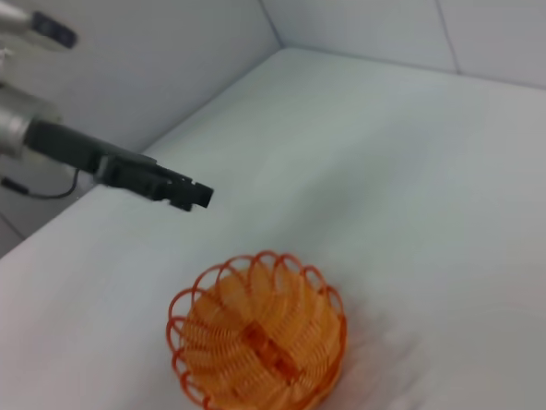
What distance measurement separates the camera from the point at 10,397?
22.14 inches

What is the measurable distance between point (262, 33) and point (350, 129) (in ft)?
1.15

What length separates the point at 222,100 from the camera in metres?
0.88

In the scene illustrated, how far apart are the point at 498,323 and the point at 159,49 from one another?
649mm

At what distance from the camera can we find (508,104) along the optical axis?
52.8cm

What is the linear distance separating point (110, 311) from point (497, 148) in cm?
41.4

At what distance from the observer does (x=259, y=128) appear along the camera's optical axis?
2.440 feet

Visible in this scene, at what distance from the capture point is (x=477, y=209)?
44.8 centimetres

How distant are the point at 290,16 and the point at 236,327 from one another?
0.54m

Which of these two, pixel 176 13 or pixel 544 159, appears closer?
pixel 544 159

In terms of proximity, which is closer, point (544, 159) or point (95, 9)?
point (544, 159)

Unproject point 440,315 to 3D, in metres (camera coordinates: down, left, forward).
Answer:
(0.077, -0.116, 0.391)

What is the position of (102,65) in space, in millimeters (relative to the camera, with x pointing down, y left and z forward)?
(-202, 245, 811)

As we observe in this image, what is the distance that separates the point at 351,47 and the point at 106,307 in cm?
45.8

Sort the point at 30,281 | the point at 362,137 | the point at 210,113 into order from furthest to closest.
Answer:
the point at 210,113, the point at 30,281, the point at 362,137

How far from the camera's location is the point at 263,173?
65.4 cm

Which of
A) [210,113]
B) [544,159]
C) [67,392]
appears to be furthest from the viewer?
[210,113]

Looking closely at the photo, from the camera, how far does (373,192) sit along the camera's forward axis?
52.7 cm

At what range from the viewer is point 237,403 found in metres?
0.39

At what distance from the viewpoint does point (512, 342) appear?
0.35m

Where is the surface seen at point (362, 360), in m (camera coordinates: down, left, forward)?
(0.109, -0.062, 0.393)

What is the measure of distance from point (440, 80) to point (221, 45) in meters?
0.39
